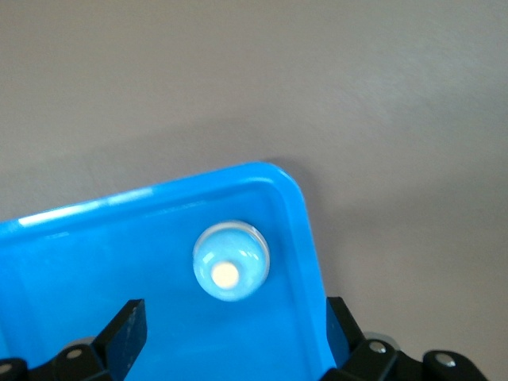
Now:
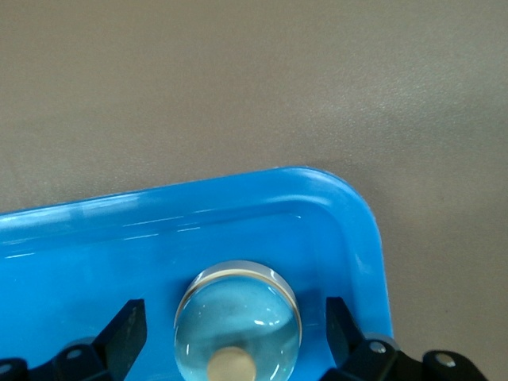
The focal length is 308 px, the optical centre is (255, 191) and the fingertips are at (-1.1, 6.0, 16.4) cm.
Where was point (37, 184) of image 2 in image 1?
[106, 182]
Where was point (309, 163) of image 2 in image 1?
[261, 159]
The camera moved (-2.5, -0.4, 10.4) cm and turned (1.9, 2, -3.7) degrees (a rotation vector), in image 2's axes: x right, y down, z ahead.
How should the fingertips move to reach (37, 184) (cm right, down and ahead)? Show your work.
In image 1: (106, 182)
Lens distortion: small
Without the rotation = (106, 182) rotated by (-1.9, -2, 3.7) degrees = (93, 182)
Disparity in x = 93 - 37 = 56 px
Pixels from centre = 93 - 255 = -162 px
Depth = (focal length · move right - pixels from centre · move ahead) / disparity = (308 · (-2.5) - (-162) · 10.4) / 56 = (-770 - (-1684.8)) / 56 = 914.8 / 56 = 16.3 cm
Right of the camera = (x - centre x) · depth / focal length = (37 - 255) · 16.3 / 308 = -11.5 cm
Down from the camera = (y - centre y) · depth / focal length = (184 - 191) · 16.3 / 308 = -0.4 cm
From the fingertips = (right, down, depth) - fingertips = (-11.5, -0.4, 16.3) - (-1.1, 6.0, 16.4) = (-10.4, -6.4, -0.1) cm
Between the fingers? no
